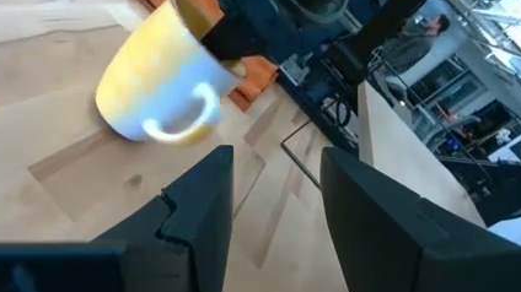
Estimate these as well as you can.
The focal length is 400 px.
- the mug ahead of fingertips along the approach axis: 7.0in
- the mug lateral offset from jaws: left by 2.7in
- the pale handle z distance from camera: 12.0in
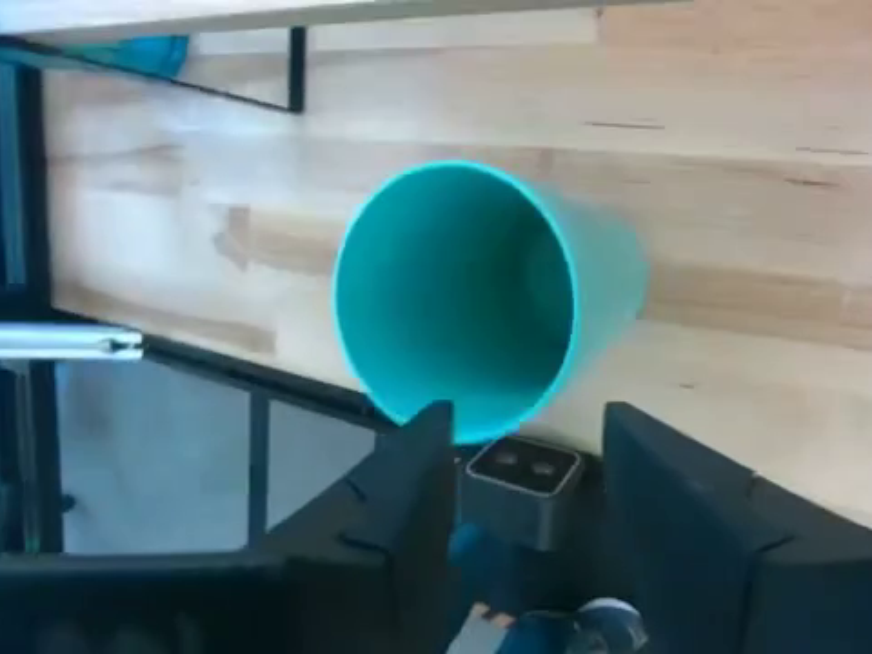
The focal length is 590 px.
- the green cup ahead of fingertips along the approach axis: 5.7in
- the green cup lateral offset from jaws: left by 0.3in
